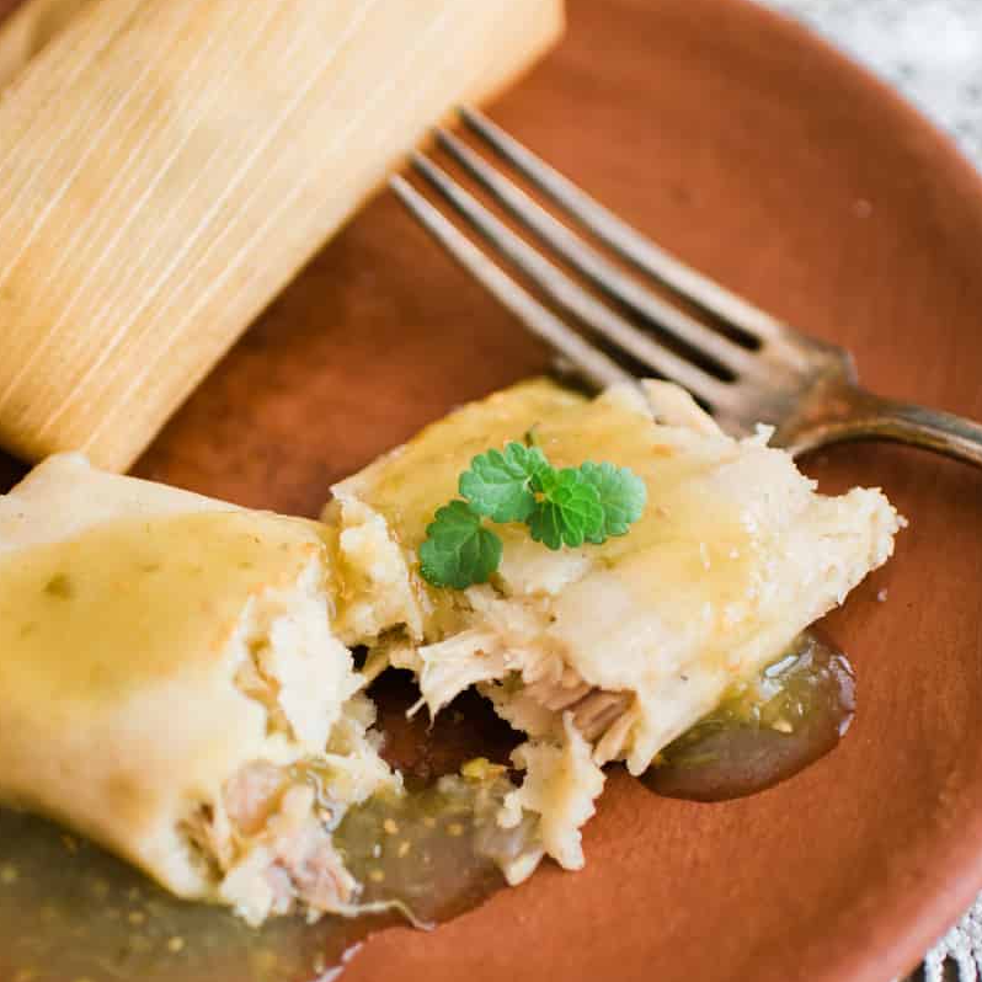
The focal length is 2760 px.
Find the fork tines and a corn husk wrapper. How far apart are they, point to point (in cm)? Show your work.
Fork tines: pixel (578, 266), depth ~ 41.1 cm
Corn husk wrapper: pixel (198, 126), depth ~ 40.0 cm
Offset in the image plane ~ 5.9 cm
Depth offset = 41.1 - 40.0 = 1.1 cm
Total distance = sqrt(offset in the image plane**2 + depth offset**2) = sqrt(5.9**2 + 1.1**2) = 6.0 cm
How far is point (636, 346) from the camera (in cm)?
40.5
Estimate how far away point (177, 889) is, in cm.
34.6
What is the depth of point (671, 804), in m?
0.360
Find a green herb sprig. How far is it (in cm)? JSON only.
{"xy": [530, 505], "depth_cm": 36.3}
